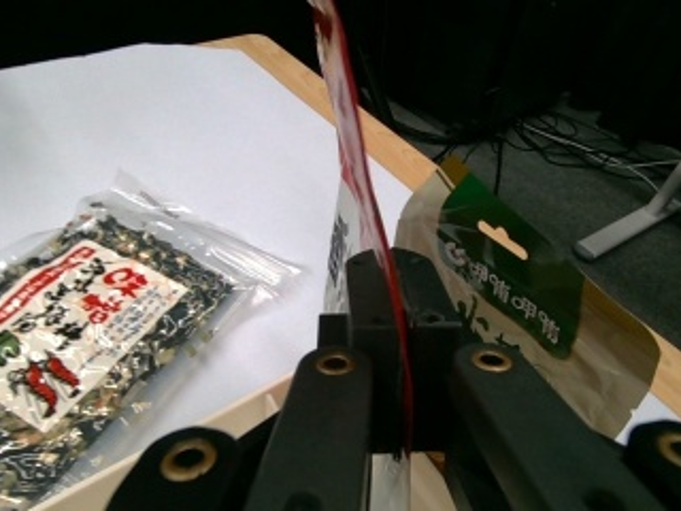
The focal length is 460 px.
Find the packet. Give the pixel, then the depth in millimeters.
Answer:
(56, 352), 286 millimeters

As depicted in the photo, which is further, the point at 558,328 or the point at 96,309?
the point at 96,309

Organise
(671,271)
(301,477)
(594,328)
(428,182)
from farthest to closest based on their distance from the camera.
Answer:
(671,271) > (428,182) > (594,328) > (301,477)

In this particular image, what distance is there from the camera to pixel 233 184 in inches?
17.21

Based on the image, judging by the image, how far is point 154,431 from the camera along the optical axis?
10.72 inches

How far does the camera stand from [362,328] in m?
0.075

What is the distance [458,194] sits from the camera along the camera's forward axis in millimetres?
192

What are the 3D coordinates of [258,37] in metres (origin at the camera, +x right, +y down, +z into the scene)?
(-0.124, -0.333, 0.704)

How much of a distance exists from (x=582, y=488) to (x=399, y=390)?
0.110 ft

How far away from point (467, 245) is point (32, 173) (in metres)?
0.414

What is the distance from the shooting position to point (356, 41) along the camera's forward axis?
155.7cm

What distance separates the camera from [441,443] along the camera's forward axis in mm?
79

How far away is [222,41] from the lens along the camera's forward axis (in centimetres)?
66.9

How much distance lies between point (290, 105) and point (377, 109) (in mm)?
1162

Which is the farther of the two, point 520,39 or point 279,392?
point 520,39

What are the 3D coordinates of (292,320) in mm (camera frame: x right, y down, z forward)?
(-35, 47, 337)

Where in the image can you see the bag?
[364, 233]

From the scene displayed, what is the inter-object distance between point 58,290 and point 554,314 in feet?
1.017

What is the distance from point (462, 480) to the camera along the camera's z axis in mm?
71
